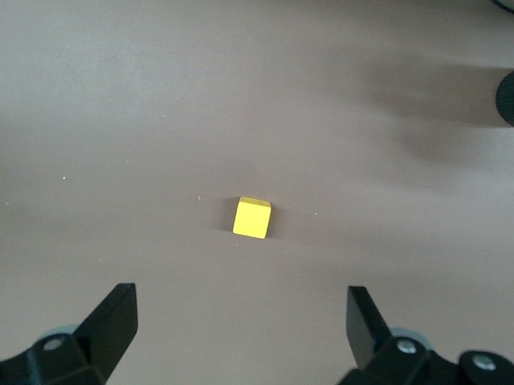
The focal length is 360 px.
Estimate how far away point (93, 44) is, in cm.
56.0
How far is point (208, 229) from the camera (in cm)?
59.0
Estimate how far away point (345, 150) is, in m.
0.58
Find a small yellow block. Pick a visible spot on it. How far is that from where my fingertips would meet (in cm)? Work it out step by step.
Where the fingertips would meet: pixel (245, 294), depth ≈ 16.4 cm
Small yellow block: pixel (253, 214), depth ≈ 53.9 cm
Forward = object depth - fingertip depth = 53.9 - 16.4 = 37.5 cm
Right of the fingertips ≈ -1.3 cm
Down from the fingertips ≈ 1.5 cm
Straight-line distance = √(forward² + right² + down²) = √(37.5² + (-1.3)² + 1.5²) = 37.6 cm
